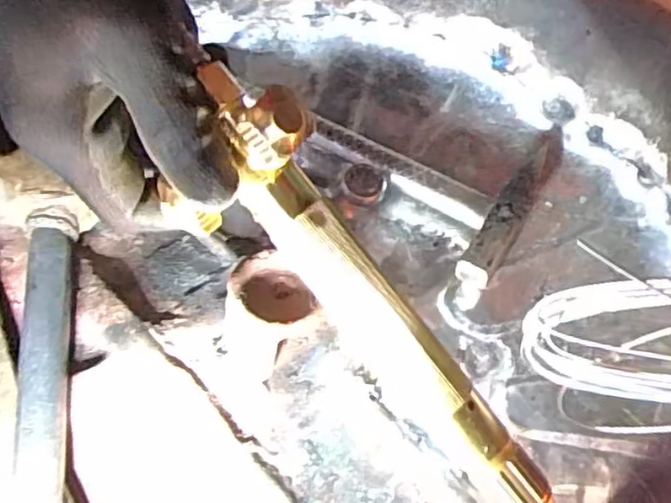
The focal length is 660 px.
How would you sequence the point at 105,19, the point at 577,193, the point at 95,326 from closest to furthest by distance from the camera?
the point at 105,19 < the point at 95,326 < the point at 577,193

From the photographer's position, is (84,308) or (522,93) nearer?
(84,308)

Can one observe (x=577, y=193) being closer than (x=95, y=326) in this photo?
No

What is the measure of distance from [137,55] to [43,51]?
30 millimetres

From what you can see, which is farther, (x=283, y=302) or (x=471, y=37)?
(x=471, y=37)

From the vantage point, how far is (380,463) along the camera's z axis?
1.215 feet

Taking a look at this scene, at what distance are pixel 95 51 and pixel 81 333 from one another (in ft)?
0.767

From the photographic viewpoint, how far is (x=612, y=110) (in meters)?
0.462

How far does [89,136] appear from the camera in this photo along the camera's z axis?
9.31 inches

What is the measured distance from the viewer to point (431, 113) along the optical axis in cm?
51.4

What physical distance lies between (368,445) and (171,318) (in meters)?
0.139

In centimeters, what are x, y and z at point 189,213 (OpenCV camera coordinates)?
(-5.6, -1.4, 25.4)

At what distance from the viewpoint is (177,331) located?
39.4 centimetres

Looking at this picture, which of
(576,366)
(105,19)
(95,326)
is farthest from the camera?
(95,326)

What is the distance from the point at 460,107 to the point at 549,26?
8.3 centimetres

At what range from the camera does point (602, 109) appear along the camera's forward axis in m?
0.468

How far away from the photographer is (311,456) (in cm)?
36.4

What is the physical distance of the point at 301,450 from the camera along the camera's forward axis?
1.194 ft

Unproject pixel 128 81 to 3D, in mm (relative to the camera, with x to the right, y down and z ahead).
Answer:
(-71, -58, 227)

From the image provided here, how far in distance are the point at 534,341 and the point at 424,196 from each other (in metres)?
0.197

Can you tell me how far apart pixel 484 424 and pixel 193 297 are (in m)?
0.208

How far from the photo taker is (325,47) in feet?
1.771

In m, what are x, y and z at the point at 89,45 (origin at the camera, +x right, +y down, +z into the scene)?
(-0.081, -0.067, 0.218)
